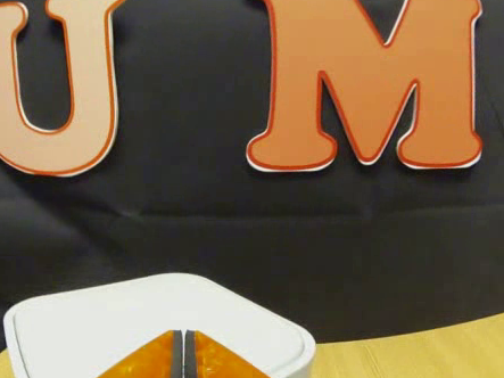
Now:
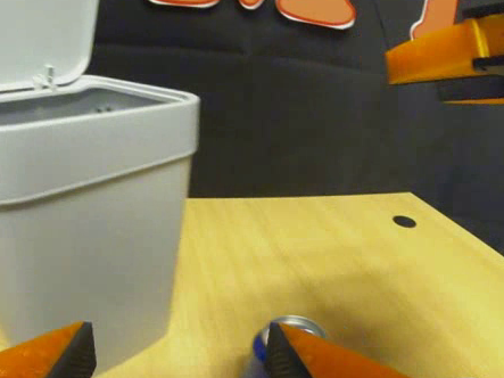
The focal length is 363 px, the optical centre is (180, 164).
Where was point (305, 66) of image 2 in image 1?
[431, 213]
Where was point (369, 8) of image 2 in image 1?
[496, 135]
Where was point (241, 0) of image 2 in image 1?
[358, 155]
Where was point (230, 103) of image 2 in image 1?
[349, 270]
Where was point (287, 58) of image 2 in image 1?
[412, 209]
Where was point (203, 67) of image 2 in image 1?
[318, 235]
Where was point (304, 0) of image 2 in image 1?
[426, 141]
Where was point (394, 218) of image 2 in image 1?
out of view
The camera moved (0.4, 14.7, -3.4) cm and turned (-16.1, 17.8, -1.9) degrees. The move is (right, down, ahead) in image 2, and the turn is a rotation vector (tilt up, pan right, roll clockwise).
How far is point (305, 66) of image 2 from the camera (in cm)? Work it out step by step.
Match in image 1: (431, 213)
Lens distortion: too large to triangulate
Depth by eye ≈ 59.9 cm
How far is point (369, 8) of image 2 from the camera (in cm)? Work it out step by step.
Match in image 1: (496, 135)
Lens distortion: too large to triangulate
Depth by eye ≈ 55.2 cm
